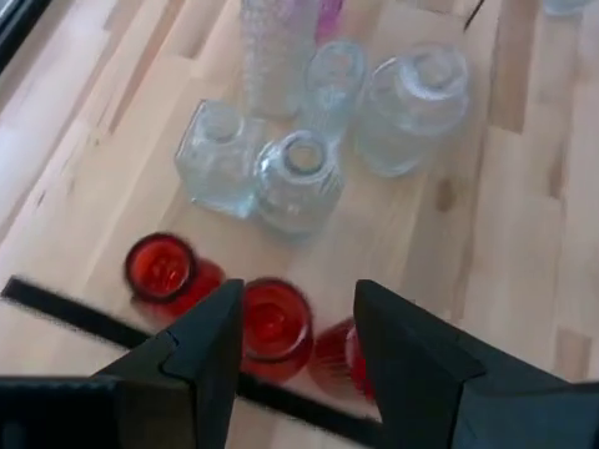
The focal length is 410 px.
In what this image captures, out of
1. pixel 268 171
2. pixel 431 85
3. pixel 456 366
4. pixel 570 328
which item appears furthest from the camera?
pixel 570 328

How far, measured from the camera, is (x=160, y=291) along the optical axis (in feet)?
0.632

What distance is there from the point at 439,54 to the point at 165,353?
0.930 ft

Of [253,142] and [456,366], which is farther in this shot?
[253,142]

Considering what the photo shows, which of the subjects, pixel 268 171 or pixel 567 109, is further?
pixel 567 109

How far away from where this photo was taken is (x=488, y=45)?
0.484 m

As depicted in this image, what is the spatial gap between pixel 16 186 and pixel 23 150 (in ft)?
0.128

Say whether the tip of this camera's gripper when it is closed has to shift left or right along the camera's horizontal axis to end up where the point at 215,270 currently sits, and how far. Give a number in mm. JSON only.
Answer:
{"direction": "left", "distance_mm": 48}

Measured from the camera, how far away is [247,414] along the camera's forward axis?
1.035 feet

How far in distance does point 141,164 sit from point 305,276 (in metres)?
0.196

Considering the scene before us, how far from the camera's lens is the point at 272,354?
0.641 feet

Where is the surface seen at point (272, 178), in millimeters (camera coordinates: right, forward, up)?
(-17, 247, 28)

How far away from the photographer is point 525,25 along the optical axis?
1.646 feet

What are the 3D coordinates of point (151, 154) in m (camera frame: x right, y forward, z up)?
(-0.145, 0.385, 0.069)

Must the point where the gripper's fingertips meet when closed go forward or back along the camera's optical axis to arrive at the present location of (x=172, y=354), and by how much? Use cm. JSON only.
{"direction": "back", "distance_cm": 4.7}

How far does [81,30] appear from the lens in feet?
1.400

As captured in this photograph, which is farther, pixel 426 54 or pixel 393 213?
pixel 393 213

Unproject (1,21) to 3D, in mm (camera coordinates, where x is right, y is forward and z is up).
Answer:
(-318, 406, 217)

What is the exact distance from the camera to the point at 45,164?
0.368 m

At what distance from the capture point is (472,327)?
1.195 ft

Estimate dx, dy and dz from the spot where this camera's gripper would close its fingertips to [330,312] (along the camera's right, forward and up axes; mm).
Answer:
(21, 198, -47)

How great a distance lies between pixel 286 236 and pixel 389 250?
84 millimetres

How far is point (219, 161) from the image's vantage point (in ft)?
0.853

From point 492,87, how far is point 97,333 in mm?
465

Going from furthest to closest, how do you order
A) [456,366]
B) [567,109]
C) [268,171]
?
[567,109]
[268,171]
[456,366]

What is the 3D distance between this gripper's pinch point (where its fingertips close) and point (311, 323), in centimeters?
9.9

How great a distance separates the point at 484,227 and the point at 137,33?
0.417m
